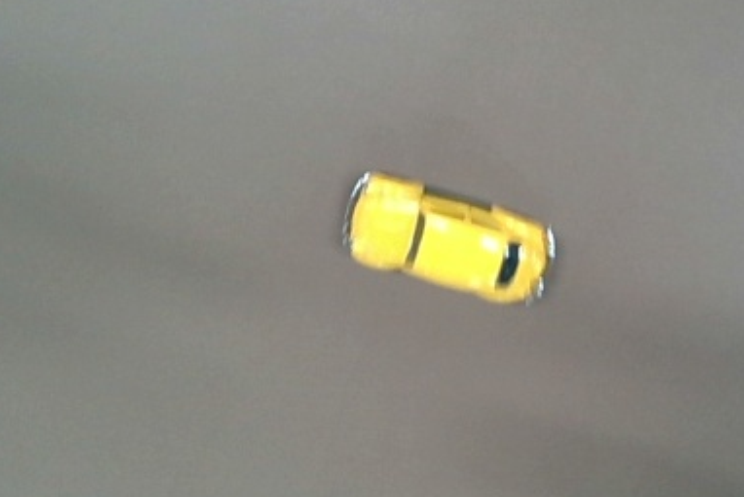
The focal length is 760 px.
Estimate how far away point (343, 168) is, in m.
0.414
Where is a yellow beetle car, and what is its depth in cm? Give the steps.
Position in the image: (456, 242)
Edge pixels: (346, 211), (547, 267)
Size in pixels = sqrt((547 - 346)^2 + (267 - 211)^2) = 209 px
Physical size: about 11.0 cm
Distance from the camera = focal length * physical size / size in pixels = 760 * 11.0 / 209 = 40.0 cm
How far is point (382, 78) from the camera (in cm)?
40.3
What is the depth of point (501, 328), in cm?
42.7
